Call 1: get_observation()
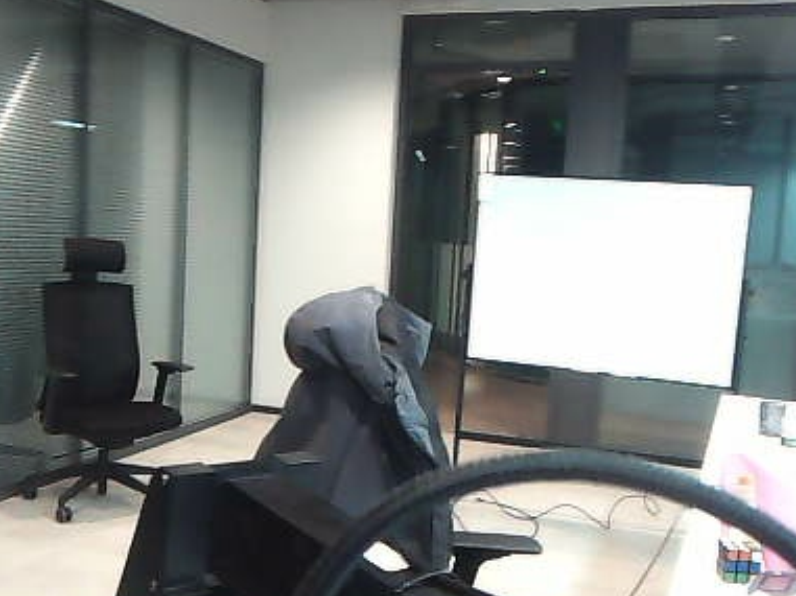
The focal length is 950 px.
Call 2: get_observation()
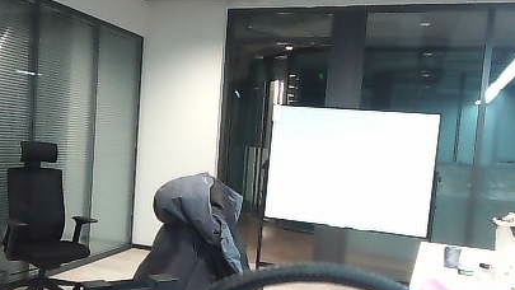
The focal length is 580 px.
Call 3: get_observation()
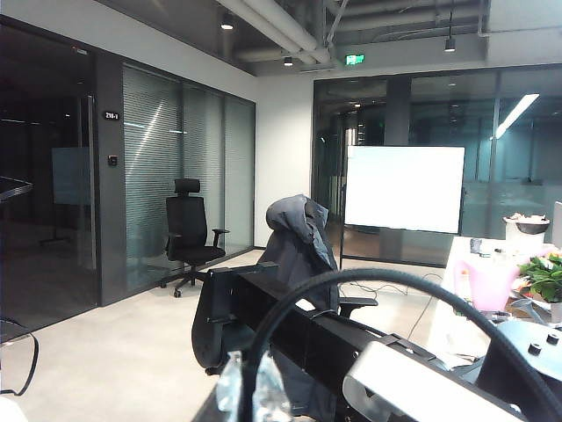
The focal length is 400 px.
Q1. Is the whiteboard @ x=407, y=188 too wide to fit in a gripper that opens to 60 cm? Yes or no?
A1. Yes

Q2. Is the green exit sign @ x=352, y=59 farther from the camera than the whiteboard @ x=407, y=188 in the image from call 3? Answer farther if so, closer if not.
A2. farther

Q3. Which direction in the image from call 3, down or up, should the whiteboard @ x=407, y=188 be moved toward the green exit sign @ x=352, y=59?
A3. up

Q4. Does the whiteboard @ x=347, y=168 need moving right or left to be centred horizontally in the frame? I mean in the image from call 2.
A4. left

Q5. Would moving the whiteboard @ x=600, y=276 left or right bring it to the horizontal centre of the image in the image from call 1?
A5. left

